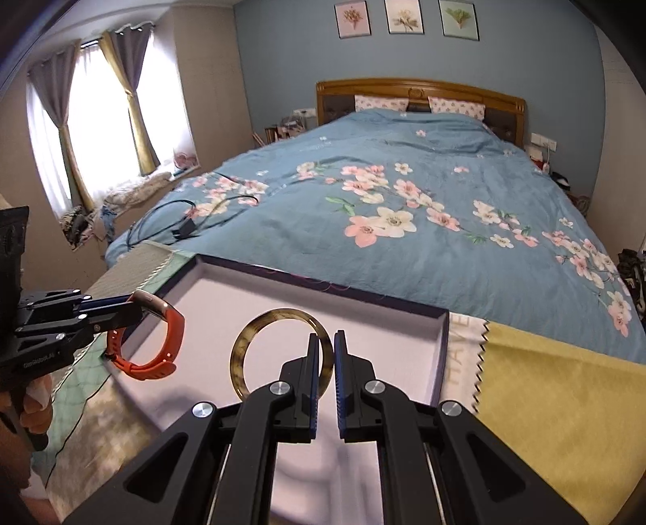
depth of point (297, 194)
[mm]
555
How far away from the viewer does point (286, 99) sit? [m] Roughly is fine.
2.03
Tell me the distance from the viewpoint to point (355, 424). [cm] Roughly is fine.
7
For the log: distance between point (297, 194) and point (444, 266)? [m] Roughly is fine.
0.36
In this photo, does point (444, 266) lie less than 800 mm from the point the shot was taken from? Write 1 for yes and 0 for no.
1
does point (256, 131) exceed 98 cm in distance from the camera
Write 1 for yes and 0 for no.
1
